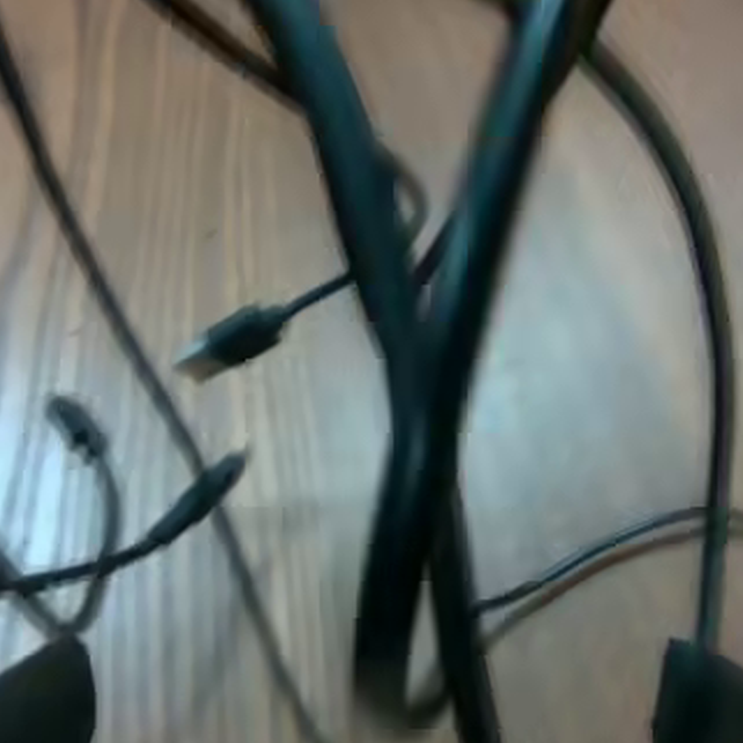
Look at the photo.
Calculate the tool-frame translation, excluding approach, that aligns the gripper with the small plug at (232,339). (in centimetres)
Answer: 6.0cm left, 2.5cm down.
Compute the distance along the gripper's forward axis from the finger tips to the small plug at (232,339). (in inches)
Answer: Approximately 7.8in.
